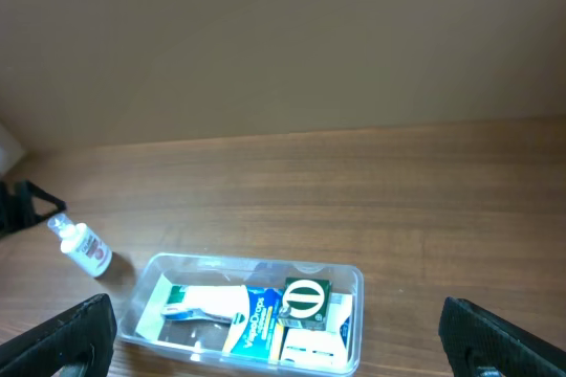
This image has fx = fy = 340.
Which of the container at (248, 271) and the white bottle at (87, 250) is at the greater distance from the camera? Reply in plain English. Between the container at (248, 271) and the white bottle at (87, 250), the more distant from the lens is the white bottle.
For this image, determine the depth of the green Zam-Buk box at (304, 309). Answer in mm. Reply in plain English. The green Zam-Buk box at (304, 309) lies at roughly 438 mm from the camera.
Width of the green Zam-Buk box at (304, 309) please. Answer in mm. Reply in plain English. A gripper closing on the green Zam-Buk box at (304, 309) needs an opening of about 61 mm.
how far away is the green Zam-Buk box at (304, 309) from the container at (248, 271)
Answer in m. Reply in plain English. From the container at (248, 271) to the green Zam-Buk box at (304, 309) it is 0.105 m.
